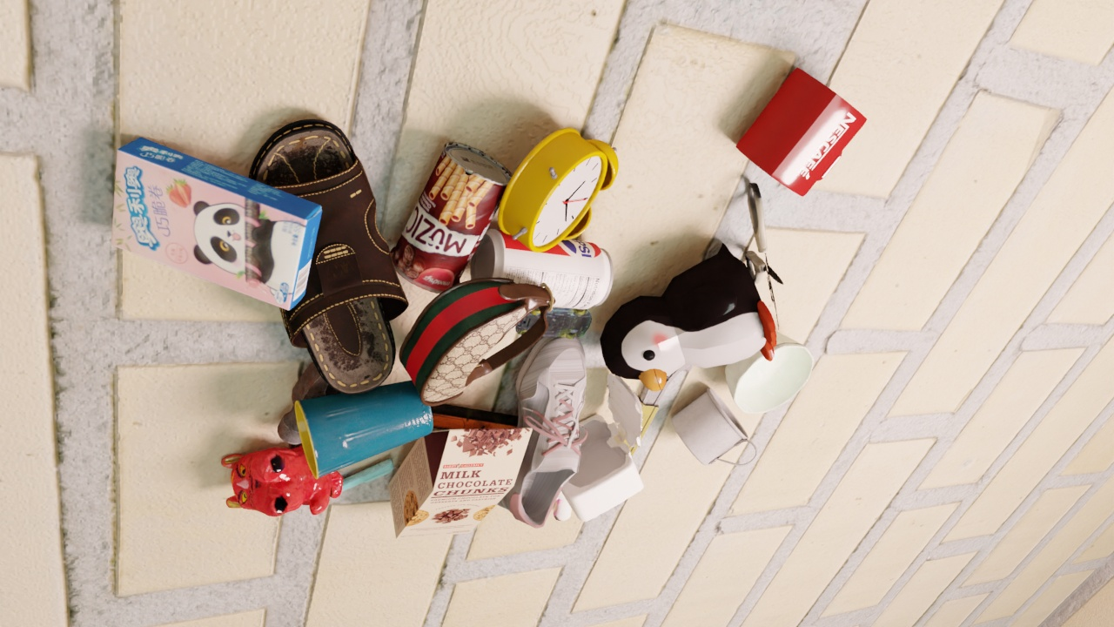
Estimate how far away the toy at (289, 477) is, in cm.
87.1
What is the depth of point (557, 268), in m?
0.769
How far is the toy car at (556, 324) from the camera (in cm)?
87.9
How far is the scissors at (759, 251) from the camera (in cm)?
87.4
